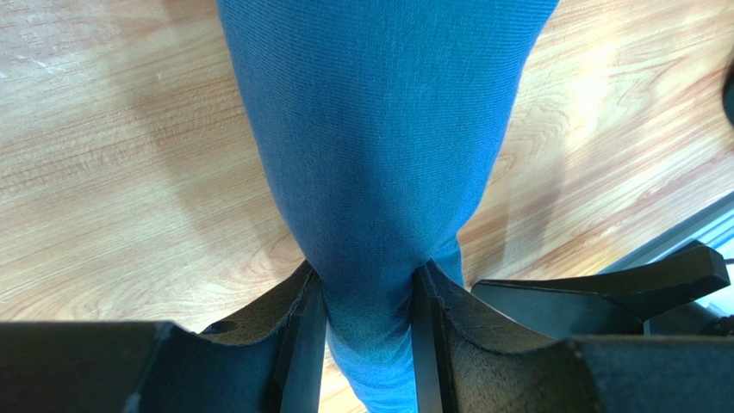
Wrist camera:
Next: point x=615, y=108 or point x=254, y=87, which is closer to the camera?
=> point x=254, y=87
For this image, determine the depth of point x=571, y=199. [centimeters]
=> 24.5 centimeters
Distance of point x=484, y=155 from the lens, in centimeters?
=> 12.4 centimeters
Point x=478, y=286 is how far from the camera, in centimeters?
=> 23.5 centimeters
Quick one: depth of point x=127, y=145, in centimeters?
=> 10.8 centimeters
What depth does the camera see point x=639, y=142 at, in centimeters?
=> 24.9 centimeters
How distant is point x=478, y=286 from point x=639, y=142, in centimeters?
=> 14.8 centimeters
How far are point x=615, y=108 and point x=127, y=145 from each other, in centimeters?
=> 24.2 centimeters
